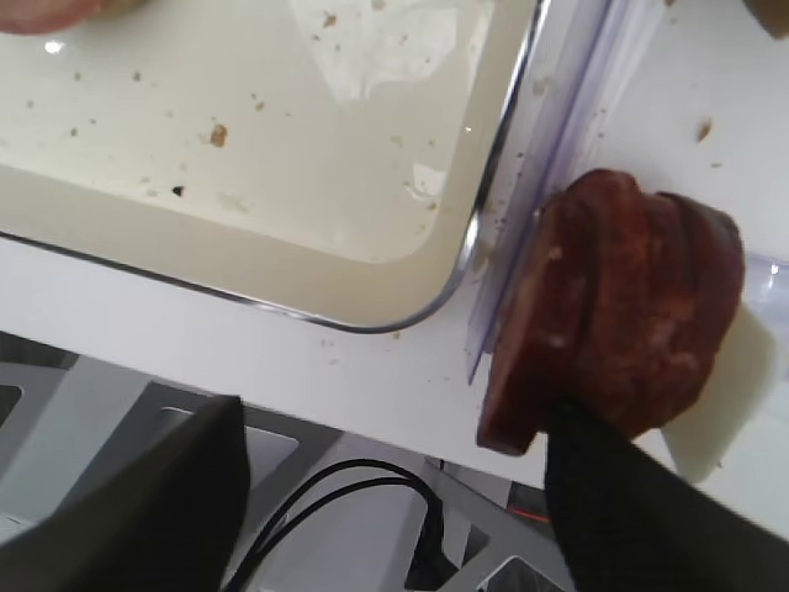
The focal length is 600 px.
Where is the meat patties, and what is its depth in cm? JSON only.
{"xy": [617, 310], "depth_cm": 11.8}
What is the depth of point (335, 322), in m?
0.171
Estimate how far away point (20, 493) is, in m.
0.399
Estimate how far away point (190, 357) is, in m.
0.220
